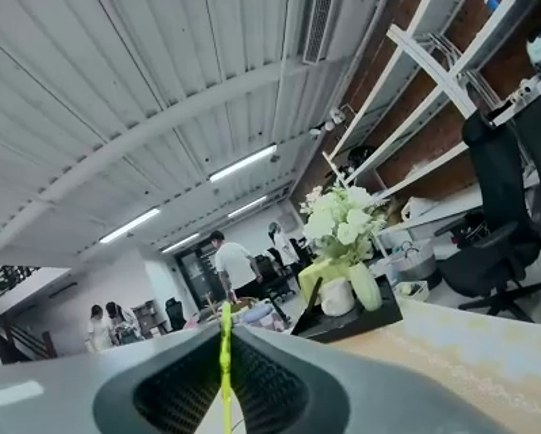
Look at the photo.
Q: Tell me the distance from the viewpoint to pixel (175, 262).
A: Roughly 15.6 ft.
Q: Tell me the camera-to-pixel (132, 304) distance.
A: Roughly 11.9 ft.
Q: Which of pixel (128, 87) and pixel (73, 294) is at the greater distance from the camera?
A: Pixel (73, 294).
